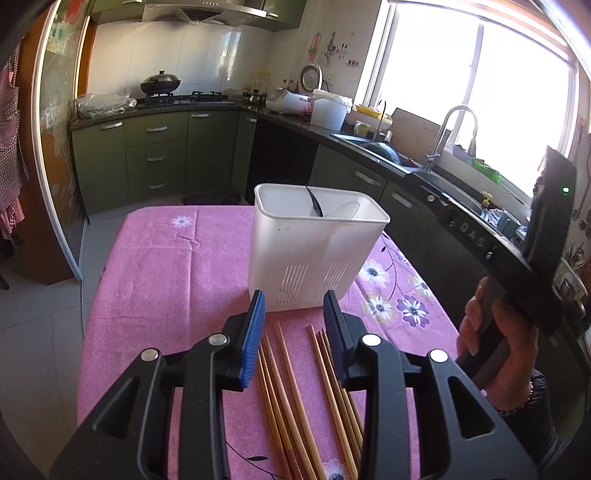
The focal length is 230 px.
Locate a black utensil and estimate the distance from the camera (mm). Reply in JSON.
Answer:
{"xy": [316, 203], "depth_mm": 254}

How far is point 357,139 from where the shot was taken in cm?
111.0

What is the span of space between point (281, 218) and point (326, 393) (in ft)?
0.662

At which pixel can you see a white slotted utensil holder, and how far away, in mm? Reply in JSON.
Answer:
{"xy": [318, 251], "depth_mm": 232}

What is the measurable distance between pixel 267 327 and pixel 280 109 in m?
1.401

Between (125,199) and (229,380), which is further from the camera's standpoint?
(125,199)

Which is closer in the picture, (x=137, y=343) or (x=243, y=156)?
(x=137, y=343)

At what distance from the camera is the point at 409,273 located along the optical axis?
425 millimetres

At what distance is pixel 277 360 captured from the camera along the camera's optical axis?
0.794 ft

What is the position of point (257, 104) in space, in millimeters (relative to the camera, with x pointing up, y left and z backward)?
(1131, 297, -1608)

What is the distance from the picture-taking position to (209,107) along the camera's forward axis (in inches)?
52.14

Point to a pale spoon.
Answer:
(347, 212)

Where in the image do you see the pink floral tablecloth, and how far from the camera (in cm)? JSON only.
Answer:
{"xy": [166, 266], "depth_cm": 30.9}

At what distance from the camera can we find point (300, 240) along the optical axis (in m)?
0.214

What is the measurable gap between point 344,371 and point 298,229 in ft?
0.484

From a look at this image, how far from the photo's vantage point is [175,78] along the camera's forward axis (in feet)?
3.853

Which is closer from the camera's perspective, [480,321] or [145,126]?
[480,321]

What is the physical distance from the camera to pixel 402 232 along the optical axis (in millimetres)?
782

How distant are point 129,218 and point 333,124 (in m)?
1.169

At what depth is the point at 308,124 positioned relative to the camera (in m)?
1.143

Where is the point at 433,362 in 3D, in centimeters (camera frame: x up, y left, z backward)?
(-4.3, -5.0, -6.2)
